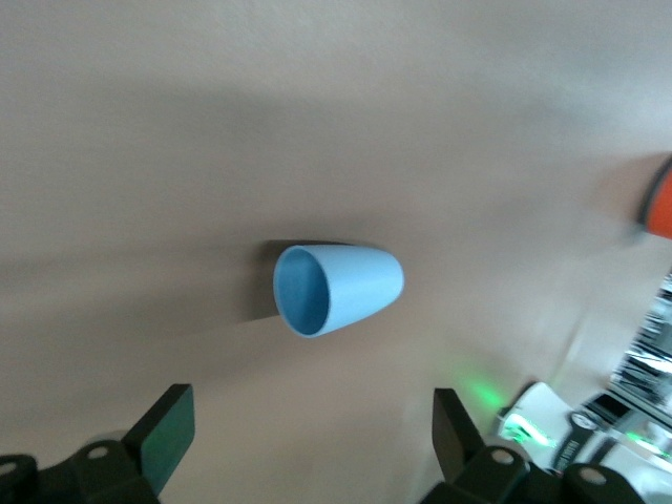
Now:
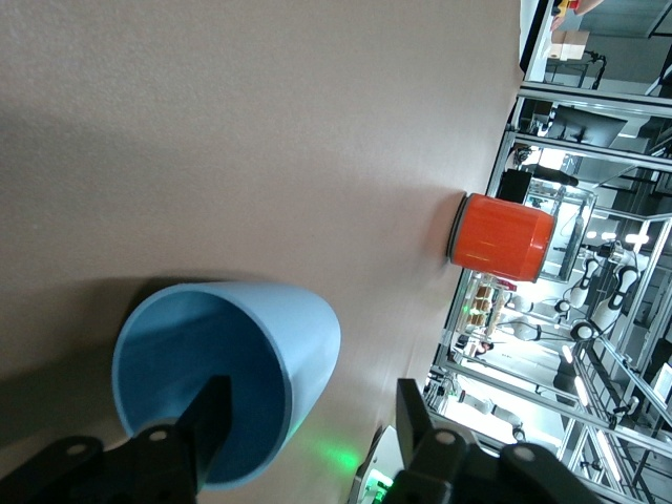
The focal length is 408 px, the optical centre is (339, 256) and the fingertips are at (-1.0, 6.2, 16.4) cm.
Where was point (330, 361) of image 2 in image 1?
[382, 298]
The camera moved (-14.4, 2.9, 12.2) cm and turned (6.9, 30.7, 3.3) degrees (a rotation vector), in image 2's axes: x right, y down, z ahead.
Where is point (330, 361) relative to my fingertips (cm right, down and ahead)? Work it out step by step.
In image 1: (382, 298)
Lens distortion: small
With the camera's turn undone = (382, 298) rotated by (-6.9, -30.7, -3.3) degrees = (154, 360)
Parallax in x = 154 − 330 = -176 px
Pixels from centre = 154 − 339 = -185 px
Depth = (focal length × move right − pixels from centre × move ahead) / parallax = (408 × (-14.4) − (-185) × 12.2) / (-176) = (-5875.2 − (-2257)) / (-176) = -3618.2 / (-176) = 20.6 cm
Right of the camera = (x − centre x) × depth / focal length = (330 − 339) × 20.6 / 408 = -0.5 cm
Down from the camera = (y − centre y) × depth / focal length = (361 − 256) × 20.6 / 408 = 5.3 cm
From the fingertips = (right, down, depth) − fingertips = (-0.5, 5.3, 20.6) − (-1.0, 6.2, 16.4) = (0.5, -0.9, 4.2) cm
Between the fingers? no
